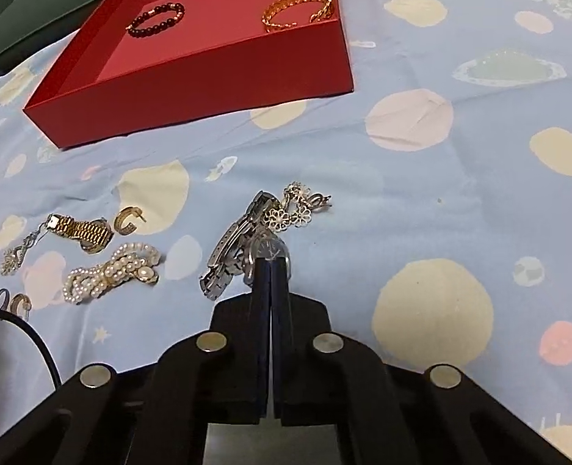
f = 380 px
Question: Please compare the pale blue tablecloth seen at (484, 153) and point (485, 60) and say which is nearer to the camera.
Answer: The pale blue tablecloth seen at (484, 153).

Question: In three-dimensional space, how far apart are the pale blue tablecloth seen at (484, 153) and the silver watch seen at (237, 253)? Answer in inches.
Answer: 5.0 inches.

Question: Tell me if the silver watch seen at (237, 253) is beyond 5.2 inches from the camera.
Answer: Yes.

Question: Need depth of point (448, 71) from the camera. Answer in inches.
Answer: 7.6 inches.

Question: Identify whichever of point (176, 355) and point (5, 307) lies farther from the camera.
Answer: Point (5, 307).

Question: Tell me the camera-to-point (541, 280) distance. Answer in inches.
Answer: 5.0 inches.

